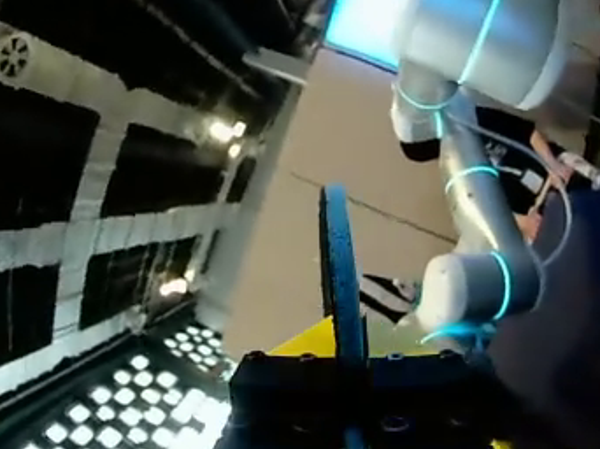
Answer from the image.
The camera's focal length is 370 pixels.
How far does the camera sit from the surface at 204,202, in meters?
About 7.87 m.

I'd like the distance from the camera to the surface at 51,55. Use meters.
About 3.37 m.

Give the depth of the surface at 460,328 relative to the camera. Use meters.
About 0.47 m.

